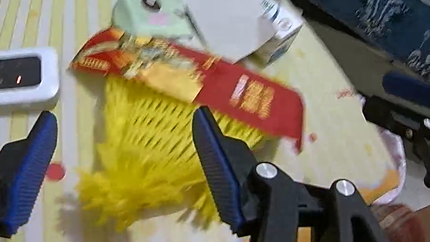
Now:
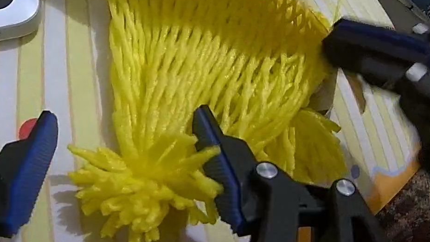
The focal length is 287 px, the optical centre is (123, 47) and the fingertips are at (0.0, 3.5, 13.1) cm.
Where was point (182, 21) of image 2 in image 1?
[154, 96]
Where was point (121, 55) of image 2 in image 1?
[111, 119]
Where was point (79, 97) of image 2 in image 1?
[84, 150]
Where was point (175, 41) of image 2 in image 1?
[147, 108]
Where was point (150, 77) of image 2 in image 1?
[128, 129]
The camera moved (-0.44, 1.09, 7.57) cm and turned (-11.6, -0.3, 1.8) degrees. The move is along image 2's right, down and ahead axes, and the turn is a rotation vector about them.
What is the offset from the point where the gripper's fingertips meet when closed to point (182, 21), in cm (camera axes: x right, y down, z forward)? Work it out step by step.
In image 1: (154, 96)
Lens distortion: small
Corrected for the turn = (154, 96) rotated by (11.6, 0.3, -1.8) degrees = (156, 36)
Shift in x = 156 − 182 = -26 px
Pixels from centre = 156 − 123 = 33 px
Depth = (focal length × move right − pixels from centre × move ahead) ÷ shift = (287 × (-0.44) − 33 × 7.57) ÷ (-26) = (-126.28 − 249.81) ÷ (-26) = -376.09 ÷ (-26) = 14.5 cm
Right of the camera = (x − centre x) × depth ÷ focal length = (182 − 123) × 14.5 ÷ 287 = 3.0 cm
Down from the camera = (y − centre y) × depth ÷ focal length = (21 − 47) × 14.5 ÷ 287 = -1.3 cm
Offset = (right, down, depth) − fingertips = (3.0, -1.3, 14.5) − (0.0, 3.5, 13.1) = (3.0, -4.8, 1.4) cm
Would the fingertips close on that exact spot? no
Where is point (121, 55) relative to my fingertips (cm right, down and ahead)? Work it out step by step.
In image 1: (111, 119)
Lens distortion: too large to triangulate
Estimated depth ≈ 13.3 cm
Right of the camera = (x − centre x) × depth ÷ focal length = (121 − 123) × 13.3 ÷ 287 = -0.1 cm
Down from the camera = (y − centre y) × depth ÷ focal length = (55 − 47) × 13.3 ÷ 287 = 0.4 cm
Offset = (right, down, depth) − fingertips = (-0.1, 0.4, 13.3) − (0.0, 3.5, 13.1) = (-0.1, -3.1, 0.2) cm
Would the fingertips close on that exact spot? no
